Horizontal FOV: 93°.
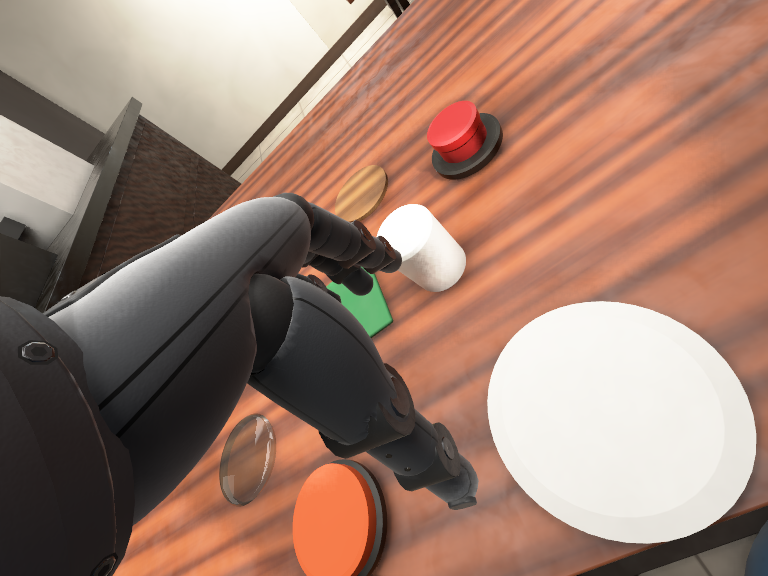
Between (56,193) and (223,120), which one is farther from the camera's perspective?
(223,120)

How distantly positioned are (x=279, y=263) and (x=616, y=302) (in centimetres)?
31.2

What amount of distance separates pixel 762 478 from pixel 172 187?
1.972 meters

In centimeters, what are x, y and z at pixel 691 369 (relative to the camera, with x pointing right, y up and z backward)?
(22.1, -5.9, -26.1)

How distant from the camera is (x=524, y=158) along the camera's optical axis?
17.34 inches

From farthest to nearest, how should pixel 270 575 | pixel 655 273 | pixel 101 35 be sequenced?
pixel 101 35 → pixel 270 575 → pixel 655 273

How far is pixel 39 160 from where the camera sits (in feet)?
4.475

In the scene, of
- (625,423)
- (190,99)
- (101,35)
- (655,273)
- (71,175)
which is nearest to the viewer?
(625,423)

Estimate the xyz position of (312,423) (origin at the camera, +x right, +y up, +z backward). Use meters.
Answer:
(-0.019, -0.037, -0.098)

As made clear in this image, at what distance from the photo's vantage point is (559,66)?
46.5 centimetres

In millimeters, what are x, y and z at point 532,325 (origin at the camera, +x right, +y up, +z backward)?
(141, -36, -345)

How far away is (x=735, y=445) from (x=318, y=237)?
0.967 ft

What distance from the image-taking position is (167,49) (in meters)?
2.507

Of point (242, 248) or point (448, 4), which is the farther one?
point (448, 4)

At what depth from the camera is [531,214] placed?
404 mm

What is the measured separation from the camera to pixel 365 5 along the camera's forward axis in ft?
8.705

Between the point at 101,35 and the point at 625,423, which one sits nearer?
the point at 625,423

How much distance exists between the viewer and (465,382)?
1.223ft

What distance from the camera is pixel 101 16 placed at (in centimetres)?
229.7

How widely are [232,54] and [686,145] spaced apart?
10.170 feet

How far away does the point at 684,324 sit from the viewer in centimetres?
28.4

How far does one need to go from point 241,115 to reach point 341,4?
1112 mm

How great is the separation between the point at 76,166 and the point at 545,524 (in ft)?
6.410
